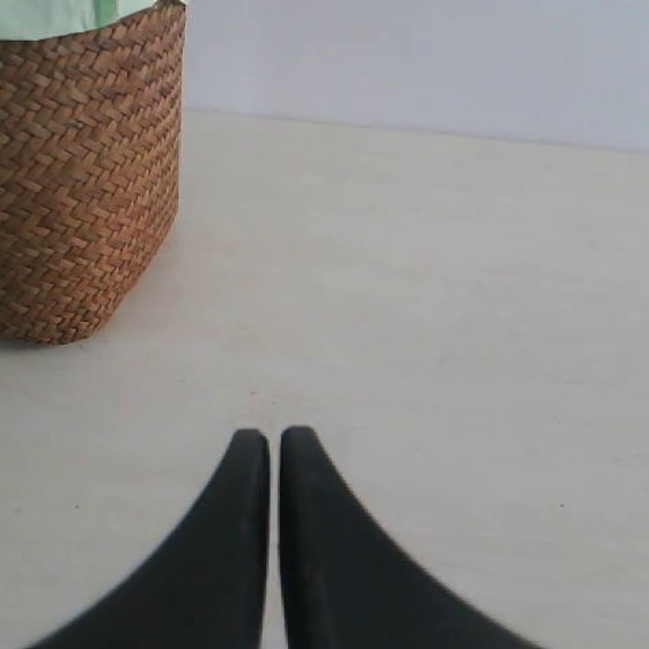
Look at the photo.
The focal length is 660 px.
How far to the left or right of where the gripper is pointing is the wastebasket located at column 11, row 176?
0.117 m to the left
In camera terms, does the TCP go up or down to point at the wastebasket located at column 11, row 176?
up
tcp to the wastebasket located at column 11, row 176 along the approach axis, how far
approximately 0.199 m
